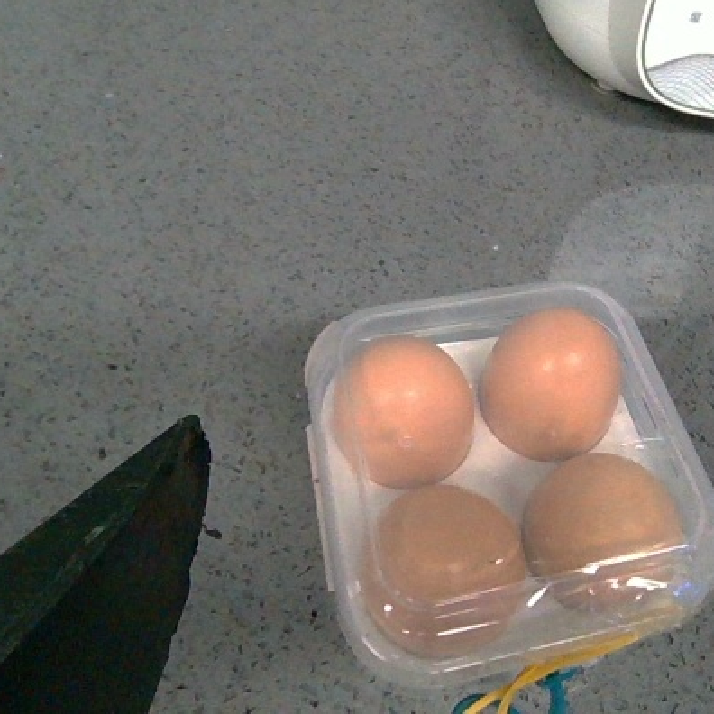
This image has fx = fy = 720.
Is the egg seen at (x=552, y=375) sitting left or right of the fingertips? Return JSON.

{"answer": "right"}

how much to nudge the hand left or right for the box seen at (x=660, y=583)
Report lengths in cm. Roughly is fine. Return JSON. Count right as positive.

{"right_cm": 4}

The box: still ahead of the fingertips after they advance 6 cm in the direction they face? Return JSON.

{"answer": false}

